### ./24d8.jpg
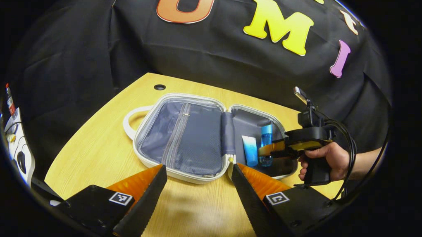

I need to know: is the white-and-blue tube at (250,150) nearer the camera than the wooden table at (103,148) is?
No
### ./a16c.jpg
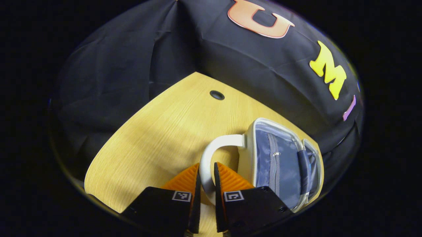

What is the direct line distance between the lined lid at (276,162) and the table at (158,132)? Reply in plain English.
Straight-line distance, the lined lid at (276,162) to the table at (158,132): 239 mm.
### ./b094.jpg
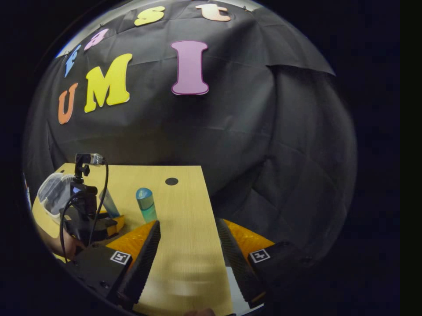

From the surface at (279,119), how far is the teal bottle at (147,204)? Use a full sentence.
A string stretched from the surface at (279,119) to the teal bottle at (147,204) would measure 771 mm.
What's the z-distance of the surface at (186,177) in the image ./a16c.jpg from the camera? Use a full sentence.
The depth of the surface at (186,177) in the image ./a16c.jpg is 100 mm.
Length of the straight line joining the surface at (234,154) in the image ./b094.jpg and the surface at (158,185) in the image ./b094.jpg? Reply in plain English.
Straight-line distance, the surface at (234,154) in the image ./b094.jpg to the surface at (158,185) in the image ./b094.jpg: 421 mm.
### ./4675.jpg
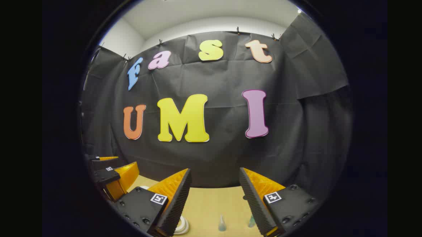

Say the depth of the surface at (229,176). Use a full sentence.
The camera depth at the surface at (229,176) is 624 mm.
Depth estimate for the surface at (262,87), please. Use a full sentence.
Along the camera's viewing axis, the surface at (262,87) is 658 mm out.
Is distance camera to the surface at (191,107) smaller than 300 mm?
No
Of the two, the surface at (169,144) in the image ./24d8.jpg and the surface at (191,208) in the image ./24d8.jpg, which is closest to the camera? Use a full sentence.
Out of the surface at (169,144) in the image ./24d8.jpg and the surface at (191,208) in the image ./24d8.jpg, closest to the camera is the surface at (191,208) in the image ./24d8.jpg.
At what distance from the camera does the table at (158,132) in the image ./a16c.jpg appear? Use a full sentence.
Along the camera's viewing axis, the table at (158,132) in the image ./a16c.jpg is 173 mm out.
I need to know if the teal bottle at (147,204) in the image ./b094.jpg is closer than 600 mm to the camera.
Yes
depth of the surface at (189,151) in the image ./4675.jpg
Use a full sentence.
The surface at (189,151) in the image ./4675.jpg has a depth from the camera of 663 mm.
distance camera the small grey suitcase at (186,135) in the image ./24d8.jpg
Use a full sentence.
The camera's distance to the small grey suitcase at (186,135) in the image ./24d8.jpg comes out to 323 mm.
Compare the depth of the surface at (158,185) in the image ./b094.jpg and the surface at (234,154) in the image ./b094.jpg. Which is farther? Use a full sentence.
Seen from the camera, of the surface at (158,185) in the image ./b094.jpg and the surface at (234,154) in the image ./b094.jpg the further one is the surface at (234,154) in the image ./b094.jpg.
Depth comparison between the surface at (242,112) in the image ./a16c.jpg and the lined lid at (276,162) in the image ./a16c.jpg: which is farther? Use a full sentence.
Ranking the surface at (242,112) in the image ./a16c.jpg and the lined lid at (276,162) in the image ./a16c.jpg by depth, the farther comes out as the surface at (242,112) in the image ./a16c.jpg.
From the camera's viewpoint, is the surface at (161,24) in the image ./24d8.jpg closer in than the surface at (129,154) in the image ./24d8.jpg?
No
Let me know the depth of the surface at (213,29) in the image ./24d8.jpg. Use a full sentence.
The surface at (213,29) in the image ./24d8.jpg has a depth from the camera of 464 mm.
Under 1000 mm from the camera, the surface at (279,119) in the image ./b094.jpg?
Yes
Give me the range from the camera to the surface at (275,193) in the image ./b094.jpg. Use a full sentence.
Seen from the camera, the surface at (275,193) in the image ./b094.jpg lies at a depth of 756 mm.
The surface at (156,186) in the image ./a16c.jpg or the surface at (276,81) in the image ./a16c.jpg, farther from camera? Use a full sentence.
From the camera's viewpoint, the farther of the surface at (156,186) in the image ./a16c.jpg and the surface at (276,81) in the image ./a16c.jpg is the surface at (276,81) in the image ./a16c.jpg.
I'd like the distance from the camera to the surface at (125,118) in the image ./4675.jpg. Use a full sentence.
The surface at (125,118) in the image ./4675.jpg appears at a camera distance of 843 mm.
